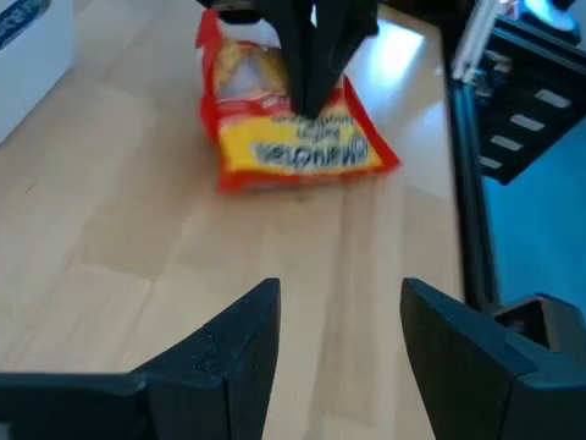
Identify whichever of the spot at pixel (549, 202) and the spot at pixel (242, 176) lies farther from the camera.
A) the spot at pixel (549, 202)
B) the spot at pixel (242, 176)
A)

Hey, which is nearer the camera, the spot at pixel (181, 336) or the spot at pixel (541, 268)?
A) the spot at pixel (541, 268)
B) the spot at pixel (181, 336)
B)

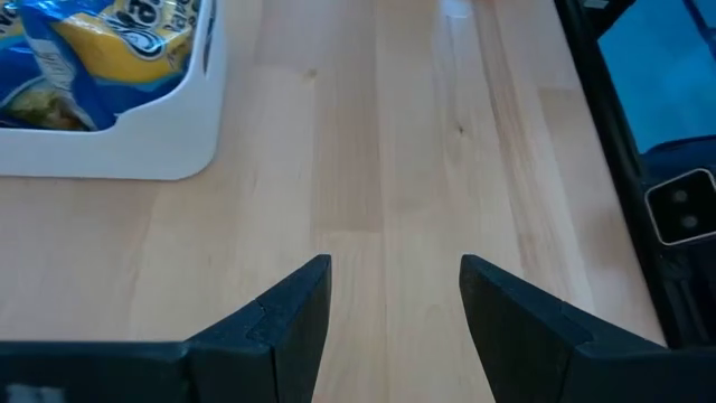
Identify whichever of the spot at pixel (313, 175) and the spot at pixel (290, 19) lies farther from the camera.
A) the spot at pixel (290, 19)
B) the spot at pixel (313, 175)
A)

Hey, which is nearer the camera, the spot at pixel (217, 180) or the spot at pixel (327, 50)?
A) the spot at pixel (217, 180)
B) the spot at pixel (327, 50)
A)

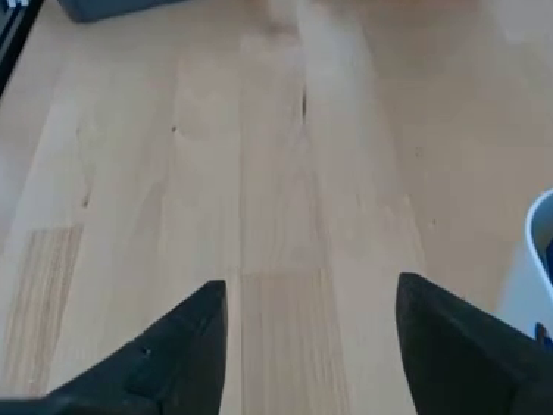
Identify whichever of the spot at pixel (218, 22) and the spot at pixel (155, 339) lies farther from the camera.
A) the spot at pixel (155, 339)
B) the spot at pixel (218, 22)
B)

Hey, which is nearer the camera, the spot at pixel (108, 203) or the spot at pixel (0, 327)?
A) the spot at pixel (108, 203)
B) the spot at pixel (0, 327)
B)

